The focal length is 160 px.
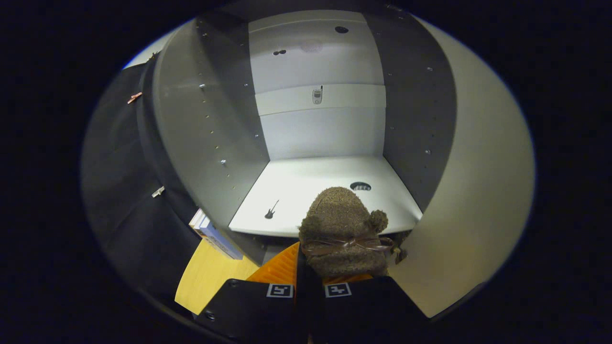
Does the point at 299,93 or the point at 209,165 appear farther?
the point at 299,93

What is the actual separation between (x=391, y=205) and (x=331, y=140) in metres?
0.258

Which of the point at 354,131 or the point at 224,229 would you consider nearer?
the point at 224,229

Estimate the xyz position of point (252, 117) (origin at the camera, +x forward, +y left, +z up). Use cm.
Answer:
(35.7, 14.9, 18.0)

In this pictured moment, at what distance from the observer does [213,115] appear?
21.7cm

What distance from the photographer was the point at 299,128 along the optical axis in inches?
16.16

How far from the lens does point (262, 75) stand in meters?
0.314

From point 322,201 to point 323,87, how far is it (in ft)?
1.110

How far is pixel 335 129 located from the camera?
40.1 cm

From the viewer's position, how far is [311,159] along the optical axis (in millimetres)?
455

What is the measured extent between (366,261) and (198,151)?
262 mm

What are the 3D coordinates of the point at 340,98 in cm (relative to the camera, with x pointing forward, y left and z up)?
(34.5, -7.6, 23.2)

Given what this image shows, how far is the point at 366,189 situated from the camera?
1.028 ft

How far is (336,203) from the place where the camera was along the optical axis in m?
0.149

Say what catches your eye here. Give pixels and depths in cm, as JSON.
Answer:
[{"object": "fuzzy brown shoe", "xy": [342, 229], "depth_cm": 12.0}, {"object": "white shelf", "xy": [306, 191], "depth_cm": 33.4}, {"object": "orange mat", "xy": [279, 267], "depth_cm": 9.4}, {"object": "dark round sticker", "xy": [360, 186], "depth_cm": 32.4}, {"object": "yellow wooden floor", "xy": [205, 272], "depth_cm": 40.8}]

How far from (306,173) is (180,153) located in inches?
11.42

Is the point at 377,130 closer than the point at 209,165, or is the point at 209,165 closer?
the point at 209,165

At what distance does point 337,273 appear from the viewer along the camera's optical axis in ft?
0.283
